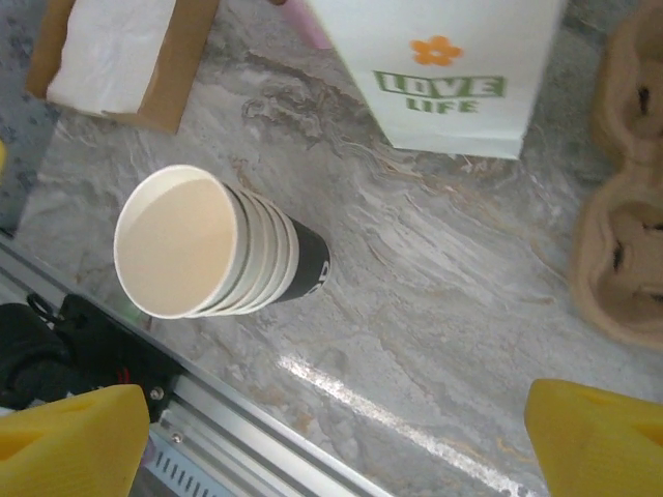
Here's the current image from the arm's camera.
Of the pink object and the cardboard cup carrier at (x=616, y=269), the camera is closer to the cardboard cup carrier.
